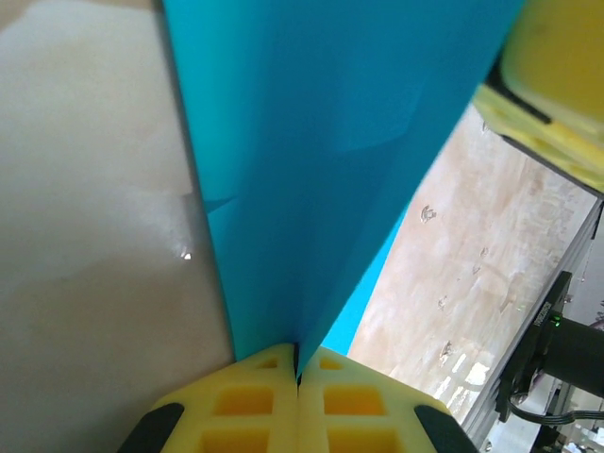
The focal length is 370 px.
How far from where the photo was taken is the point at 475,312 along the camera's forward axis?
21.2 cm

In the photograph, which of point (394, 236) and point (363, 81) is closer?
point (363, 81)

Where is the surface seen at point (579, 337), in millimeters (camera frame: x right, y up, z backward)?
(278, -105, -359)

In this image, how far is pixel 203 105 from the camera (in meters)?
0.059

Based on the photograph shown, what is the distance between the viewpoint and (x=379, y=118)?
0.063 m

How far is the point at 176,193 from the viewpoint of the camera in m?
0.062

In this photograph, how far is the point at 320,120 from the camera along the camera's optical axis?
66mm

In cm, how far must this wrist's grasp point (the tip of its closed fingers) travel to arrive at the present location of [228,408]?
2.7

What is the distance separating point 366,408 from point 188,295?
0.132 feet

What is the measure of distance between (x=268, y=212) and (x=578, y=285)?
2.372 ft

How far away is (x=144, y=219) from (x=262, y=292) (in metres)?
0.030

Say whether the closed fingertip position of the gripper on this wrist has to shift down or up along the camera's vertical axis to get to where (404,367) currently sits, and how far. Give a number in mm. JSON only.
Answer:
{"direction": "down", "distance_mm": 24}

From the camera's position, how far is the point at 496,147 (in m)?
0.167

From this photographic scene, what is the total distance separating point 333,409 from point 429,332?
0.110 m

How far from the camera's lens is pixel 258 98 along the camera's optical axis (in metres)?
0.063

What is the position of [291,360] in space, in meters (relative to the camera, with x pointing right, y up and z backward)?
(-0.001, -0.028, -0.080)

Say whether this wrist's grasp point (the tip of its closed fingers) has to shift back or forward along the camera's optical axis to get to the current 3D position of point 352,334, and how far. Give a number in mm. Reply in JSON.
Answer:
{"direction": "forward", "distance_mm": 21}

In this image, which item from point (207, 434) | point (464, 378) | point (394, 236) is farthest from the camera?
point (464, 378)

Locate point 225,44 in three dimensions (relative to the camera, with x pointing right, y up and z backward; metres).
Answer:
(-0.011, 0.029, -0.057)

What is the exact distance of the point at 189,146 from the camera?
62 millimetres

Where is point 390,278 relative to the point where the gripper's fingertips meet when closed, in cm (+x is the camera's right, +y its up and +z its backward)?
(3.1, 1.8, -3.1)

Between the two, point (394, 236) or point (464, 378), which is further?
point (464, 378)

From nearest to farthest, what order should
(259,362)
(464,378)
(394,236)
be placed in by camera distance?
(259,362)
(394,236)
(464,378)

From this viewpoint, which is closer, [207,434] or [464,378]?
[207,434]

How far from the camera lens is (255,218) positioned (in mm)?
72
